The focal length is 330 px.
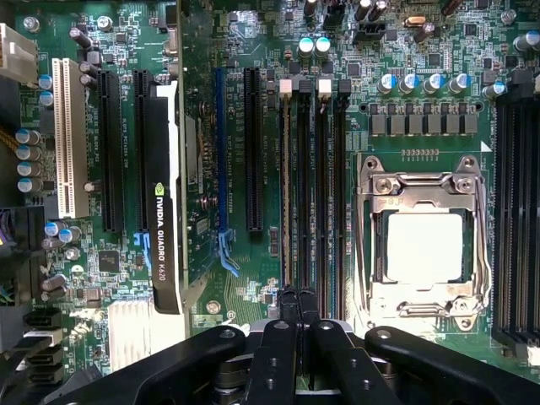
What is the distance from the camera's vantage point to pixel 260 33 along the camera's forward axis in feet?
0.622

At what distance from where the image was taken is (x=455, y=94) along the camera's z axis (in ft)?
0.624

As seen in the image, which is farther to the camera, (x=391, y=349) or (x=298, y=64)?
(x=298, y=64)

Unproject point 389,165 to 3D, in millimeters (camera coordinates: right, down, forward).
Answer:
(70, -24, 192)

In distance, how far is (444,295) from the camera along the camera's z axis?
191 millimetres

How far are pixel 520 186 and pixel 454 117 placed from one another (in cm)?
5.6

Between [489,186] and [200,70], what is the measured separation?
173 millimetres

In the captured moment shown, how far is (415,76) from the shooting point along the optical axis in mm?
182

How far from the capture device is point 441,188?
0.188 metres

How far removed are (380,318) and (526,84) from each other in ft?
0.488

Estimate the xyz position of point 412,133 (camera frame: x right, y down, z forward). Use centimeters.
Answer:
(8.1, -4.1, 18.7)

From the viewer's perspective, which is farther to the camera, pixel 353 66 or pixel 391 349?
pixel 353 66

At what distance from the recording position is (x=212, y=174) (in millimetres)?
165

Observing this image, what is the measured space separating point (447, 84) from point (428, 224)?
0.267 ft

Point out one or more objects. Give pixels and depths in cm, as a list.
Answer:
- graphics card [164,229]: 12.4 cm
- motherboard [253,278]: 19.7 cm
- CPU socket [425,245]: 18.8 cm

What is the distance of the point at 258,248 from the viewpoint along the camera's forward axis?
0.196 metres

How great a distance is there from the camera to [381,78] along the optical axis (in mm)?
189
